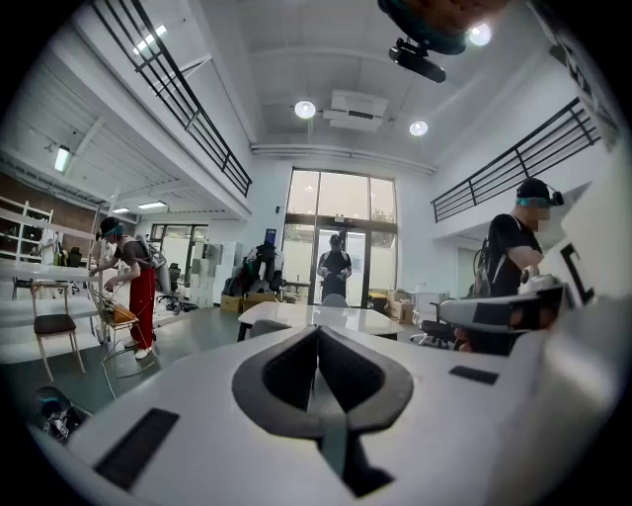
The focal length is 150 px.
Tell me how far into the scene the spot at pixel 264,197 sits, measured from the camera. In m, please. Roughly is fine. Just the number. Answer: 4.4
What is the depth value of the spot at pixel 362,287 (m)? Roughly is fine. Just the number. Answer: 4.4
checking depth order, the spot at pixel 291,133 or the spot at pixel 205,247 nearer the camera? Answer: spot at pixel 205,247
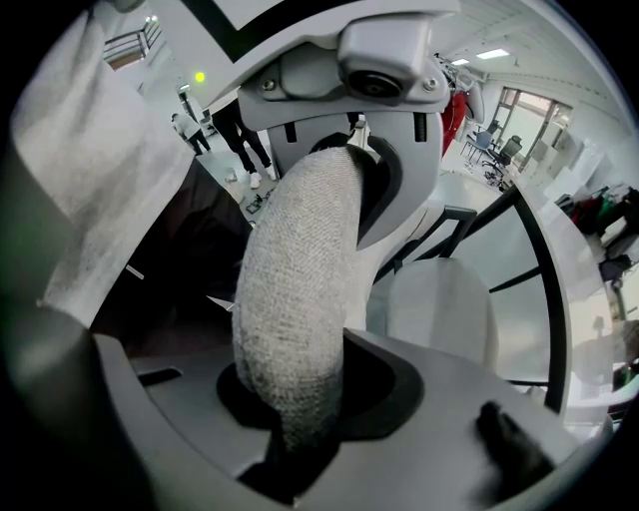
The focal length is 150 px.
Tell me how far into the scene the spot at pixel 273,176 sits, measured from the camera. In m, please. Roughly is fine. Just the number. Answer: 1.5
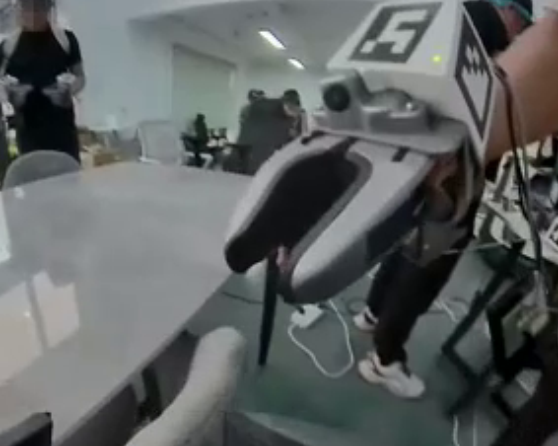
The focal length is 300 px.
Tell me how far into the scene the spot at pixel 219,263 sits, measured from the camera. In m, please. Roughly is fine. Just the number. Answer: 0.4
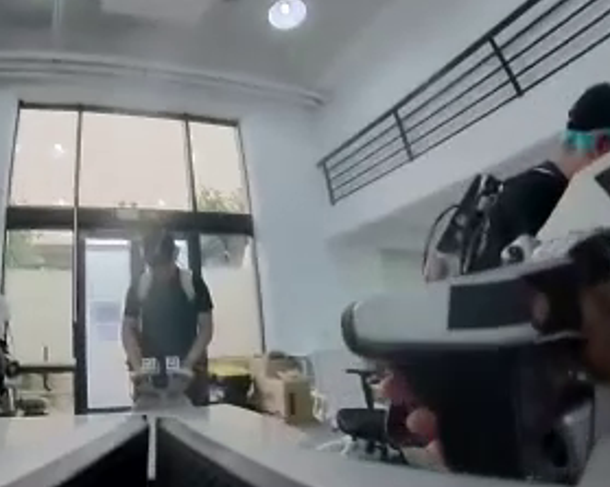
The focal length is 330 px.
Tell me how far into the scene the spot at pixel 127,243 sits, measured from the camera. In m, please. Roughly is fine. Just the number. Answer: 4.0
